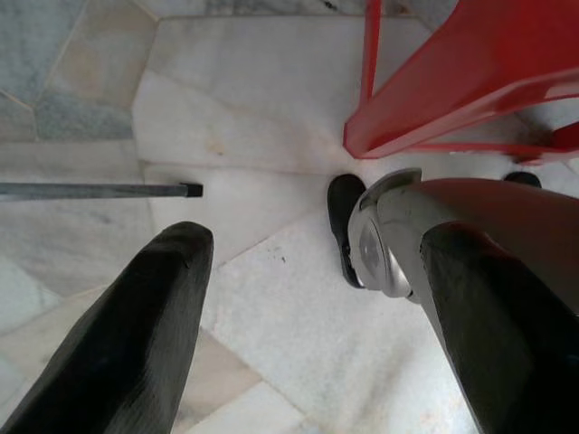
Prompt: Depth reading at point <335, 370>? Answer in inches. A rough figure will do.
Response: Estimated at 26 in.

Prompt: Depth reading at point <189, 272>? Answer in inches. A rough figure will do.
Response: Estimated at 3 in.

Prompt: Depth reading at point <180, 211>? Answer in inches. A rough figure will do.
Response: Estimated at 25 in.

Prompt: Depth reading at point <470, 293>? Answer in inches. A rough figure will do.
Response: Estimated at 3 in.

Prompt: Depth reading at point <23, 378>? Answer in inches. A rough figure will do.
Response: Estimated at 27 in.

Prompt: Depth reading at point <207, 243>? Answer in inches. A rough figure will do.
Response: Estimated at 4 in.

